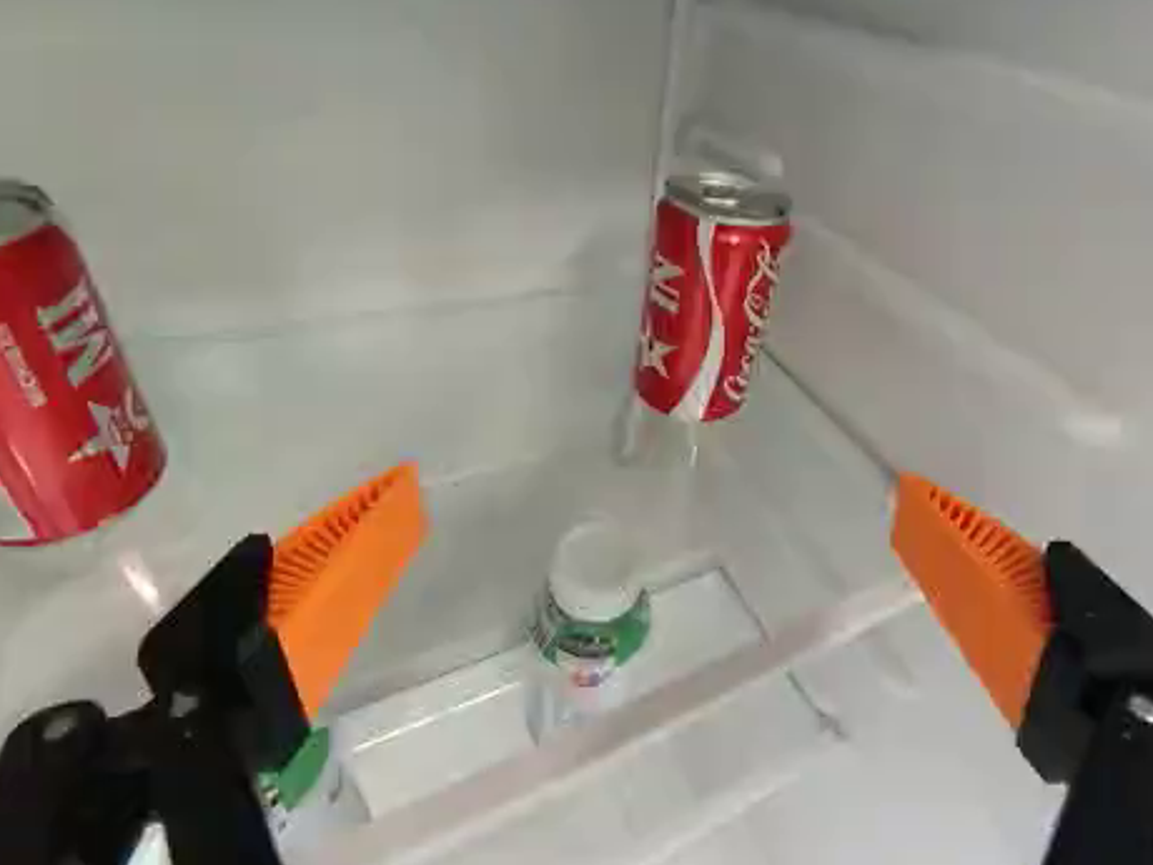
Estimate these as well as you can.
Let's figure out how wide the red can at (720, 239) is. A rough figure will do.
5 cm.
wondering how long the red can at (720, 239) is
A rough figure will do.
11 cm.
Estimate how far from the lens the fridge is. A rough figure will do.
26 cm.
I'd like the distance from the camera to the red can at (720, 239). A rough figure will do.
23 cm.
